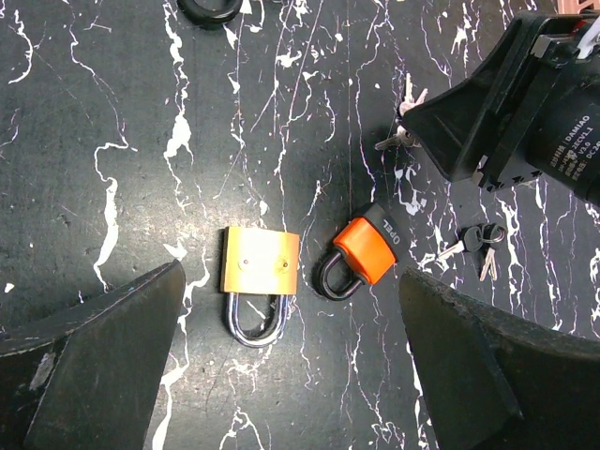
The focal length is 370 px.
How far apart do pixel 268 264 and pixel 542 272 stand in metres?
0.315

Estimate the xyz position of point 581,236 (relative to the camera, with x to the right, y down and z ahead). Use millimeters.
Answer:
(333, 11, 418)

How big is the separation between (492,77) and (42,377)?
9.63 inches

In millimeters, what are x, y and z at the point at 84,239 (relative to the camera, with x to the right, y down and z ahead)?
(-112, 6, 196)

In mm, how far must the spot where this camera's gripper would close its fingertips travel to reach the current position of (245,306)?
93

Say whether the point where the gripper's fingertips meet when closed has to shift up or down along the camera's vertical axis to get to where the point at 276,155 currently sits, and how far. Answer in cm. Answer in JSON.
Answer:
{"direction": "up", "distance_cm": 6.8}

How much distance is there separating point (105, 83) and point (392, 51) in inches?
9.01

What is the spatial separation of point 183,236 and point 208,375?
0.084 metres

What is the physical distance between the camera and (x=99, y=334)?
0.088m

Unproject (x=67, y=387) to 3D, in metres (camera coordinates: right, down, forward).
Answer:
(-0.047, 0.033, 0.076)

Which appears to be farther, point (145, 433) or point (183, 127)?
point (183, 127)

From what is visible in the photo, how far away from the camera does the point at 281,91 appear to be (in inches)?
10.20

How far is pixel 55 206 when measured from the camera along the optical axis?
191 millimetres

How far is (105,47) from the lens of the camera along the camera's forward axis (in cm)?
21.0

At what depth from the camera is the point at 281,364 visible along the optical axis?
239 millimetres

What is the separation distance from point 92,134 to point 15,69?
47mm

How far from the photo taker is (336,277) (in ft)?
0.866

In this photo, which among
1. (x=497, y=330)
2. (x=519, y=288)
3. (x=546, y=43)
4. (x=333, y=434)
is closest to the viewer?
(x=497, y=330)

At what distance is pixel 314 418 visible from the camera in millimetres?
246

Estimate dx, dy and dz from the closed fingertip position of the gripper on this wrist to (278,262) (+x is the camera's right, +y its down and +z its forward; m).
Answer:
(-0.007, 0.002, 0.079)

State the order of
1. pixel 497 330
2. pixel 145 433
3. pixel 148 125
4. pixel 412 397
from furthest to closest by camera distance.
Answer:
1. pixel 412 397
2. pixel 148 125
3. pixel 145 433
4. pixel 497 330

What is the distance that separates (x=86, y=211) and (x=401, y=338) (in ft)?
0.774

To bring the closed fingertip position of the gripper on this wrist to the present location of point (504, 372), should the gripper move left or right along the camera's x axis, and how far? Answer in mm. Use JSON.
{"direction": "right", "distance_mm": 44}

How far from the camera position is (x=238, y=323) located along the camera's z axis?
22.1 cm

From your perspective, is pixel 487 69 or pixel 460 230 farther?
pixel 460 230

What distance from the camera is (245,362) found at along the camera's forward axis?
0.750ft

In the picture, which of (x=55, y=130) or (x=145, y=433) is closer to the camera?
(x=145, y=433)
